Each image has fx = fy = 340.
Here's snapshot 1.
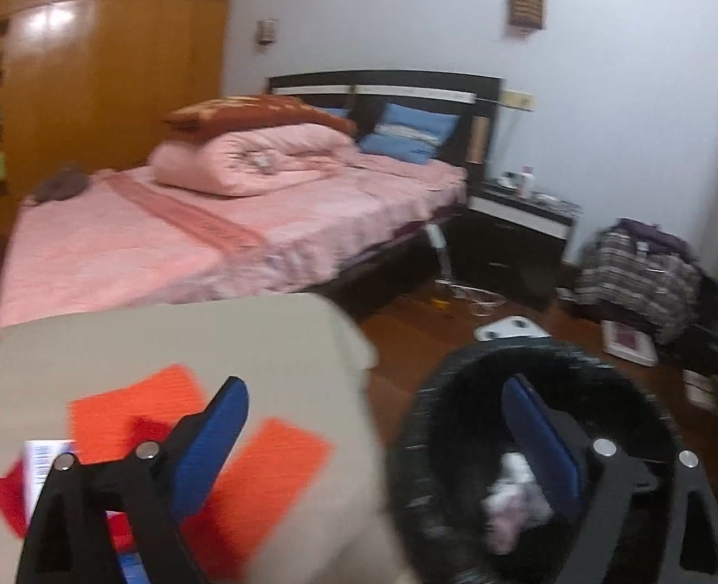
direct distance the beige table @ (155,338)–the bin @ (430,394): 334 millimeters
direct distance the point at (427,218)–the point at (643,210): 1136 millimeters
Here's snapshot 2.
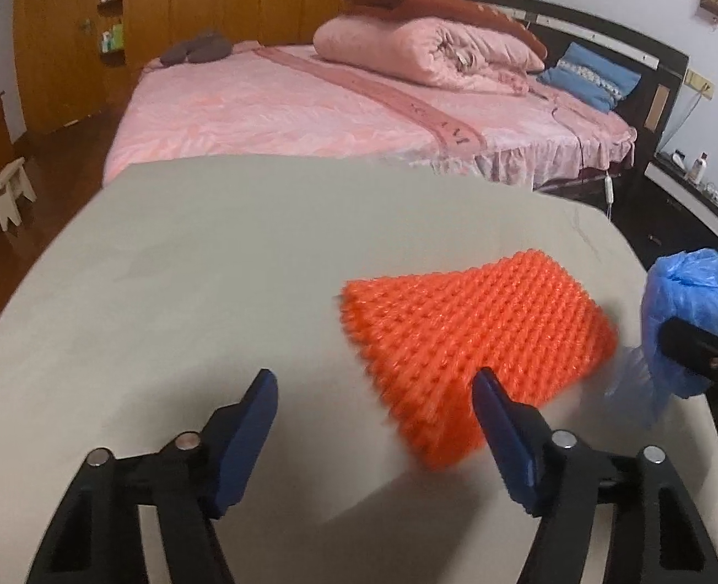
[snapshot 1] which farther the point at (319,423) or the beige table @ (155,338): The beige table @ (155,338)
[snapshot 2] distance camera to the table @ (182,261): 202 millimeters
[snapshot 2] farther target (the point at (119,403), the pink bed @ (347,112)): The pink bed @ (347,112)
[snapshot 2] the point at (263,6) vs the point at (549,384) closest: The point at (549,384)
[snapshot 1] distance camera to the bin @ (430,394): 302 millimeters
